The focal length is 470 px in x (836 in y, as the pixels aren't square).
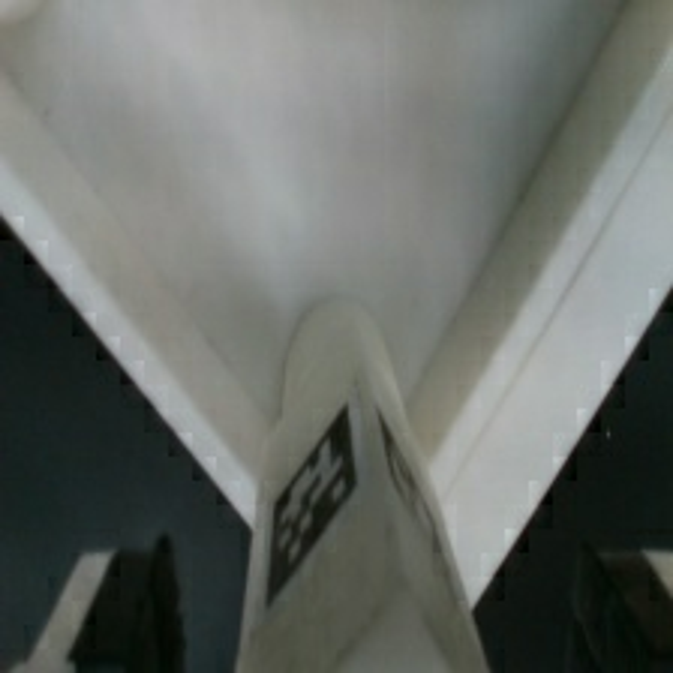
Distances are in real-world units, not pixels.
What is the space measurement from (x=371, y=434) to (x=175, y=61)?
0.083m

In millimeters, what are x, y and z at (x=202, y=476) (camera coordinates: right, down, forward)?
(-45, 26, 153)

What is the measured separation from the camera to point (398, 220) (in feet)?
0.457

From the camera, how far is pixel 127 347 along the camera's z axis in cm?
11.3

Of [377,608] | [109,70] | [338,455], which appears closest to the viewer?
[377,608]

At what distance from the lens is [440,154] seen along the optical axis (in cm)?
13.7

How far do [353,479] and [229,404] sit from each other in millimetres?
62

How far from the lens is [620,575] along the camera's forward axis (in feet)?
0.247

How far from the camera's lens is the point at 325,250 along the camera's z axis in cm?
13.9

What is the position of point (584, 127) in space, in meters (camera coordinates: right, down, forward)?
(0.066, -0.031, 0.129)

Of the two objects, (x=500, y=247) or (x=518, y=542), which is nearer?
(x=500, y=247)

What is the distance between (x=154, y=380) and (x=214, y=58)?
0.051 metres

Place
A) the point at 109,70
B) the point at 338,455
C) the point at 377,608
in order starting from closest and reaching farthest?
the point at 377,608 → the point at 338,455 → the point at 109,70

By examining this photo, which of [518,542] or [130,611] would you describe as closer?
[130,611]

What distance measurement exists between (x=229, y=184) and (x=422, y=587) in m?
0.092

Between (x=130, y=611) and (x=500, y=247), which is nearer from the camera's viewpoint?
(x=130, y=611)

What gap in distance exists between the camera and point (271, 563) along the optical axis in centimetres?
8.7

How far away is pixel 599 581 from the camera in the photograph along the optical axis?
77mm

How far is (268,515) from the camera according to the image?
9.9cm

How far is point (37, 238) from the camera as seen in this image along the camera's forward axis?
0.107 m

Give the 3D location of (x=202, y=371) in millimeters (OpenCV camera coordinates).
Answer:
(-38, 6, 130)

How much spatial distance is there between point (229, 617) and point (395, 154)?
103 mm

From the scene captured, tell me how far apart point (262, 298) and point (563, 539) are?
0.113m
